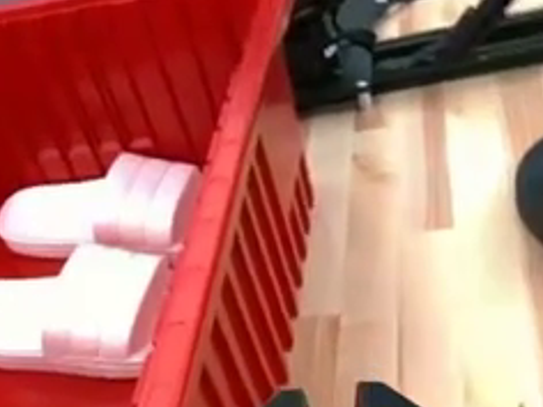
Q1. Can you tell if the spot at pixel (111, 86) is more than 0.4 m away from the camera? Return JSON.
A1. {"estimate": true}

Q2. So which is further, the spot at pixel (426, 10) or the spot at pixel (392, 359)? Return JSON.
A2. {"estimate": "spot at pixel (426, 10)"}

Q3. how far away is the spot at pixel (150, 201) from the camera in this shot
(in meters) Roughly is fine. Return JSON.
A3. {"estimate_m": 0.65}

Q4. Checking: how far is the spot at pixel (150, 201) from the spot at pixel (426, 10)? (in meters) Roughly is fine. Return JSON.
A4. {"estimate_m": 0.42}

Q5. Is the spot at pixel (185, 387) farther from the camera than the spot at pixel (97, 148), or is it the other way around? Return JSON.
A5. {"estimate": "spot at pixel (97, 148)"}

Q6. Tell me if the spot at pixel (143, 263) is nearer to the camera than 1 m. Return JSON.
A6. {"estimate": true}

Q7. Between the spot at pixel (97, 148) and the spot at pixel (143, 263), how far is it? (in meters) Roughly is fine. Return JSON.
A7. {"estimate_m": 0.18}

